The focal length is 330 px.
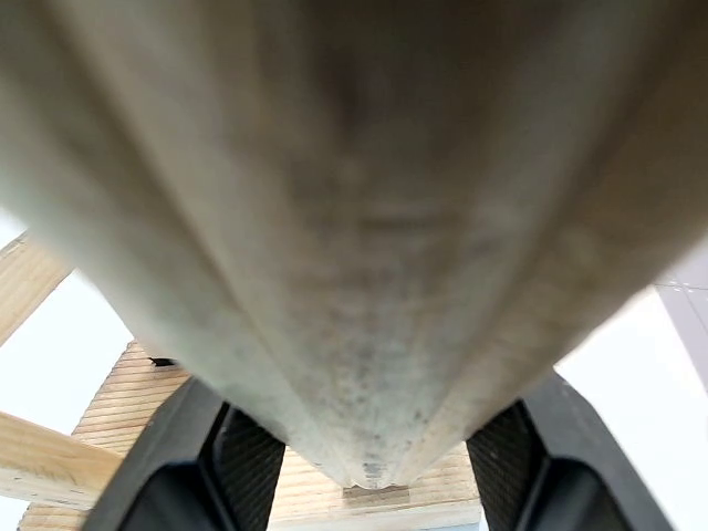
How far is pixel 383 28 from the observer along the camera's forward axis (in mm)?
28

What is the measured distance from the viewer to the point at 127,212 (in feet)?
0.121

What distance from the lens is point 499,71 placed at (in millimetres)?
29

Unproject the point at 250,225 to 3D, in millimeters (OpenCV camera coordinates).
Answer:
(-12, -7, 37)

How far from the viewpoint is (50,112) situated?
0.102ft

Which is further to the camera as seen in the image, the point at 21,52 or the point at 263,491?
the point at 263,491

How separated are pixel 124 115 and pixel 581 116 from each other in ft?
0.140

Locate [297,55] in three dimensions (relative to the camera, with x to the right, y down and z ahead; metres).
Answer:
(-0.006, -0.020, 0.029)

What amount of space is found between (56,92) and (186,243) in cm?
1.7

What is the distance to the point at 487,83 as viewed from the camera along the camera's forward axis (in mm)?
30

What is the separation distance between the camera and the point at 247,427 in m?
0.066

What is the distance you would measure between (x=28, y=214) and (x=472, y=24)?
0.049 m

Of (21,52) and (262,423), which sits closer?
(21,52)

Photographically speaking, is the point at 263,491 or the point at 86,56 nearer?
the point at 86,56

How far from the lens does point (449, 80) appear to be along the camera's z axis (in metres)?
0.029

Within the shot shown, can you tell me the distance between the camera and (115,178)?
0.035 metres

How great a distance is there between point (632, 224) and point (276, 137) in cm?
3.9

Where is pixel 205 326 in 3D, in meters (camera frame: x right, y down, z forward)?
(-0.023, 0.006, 0.049)

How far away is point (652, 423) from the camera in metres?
0.207

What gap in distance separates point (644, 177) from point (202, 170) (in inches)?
1.77
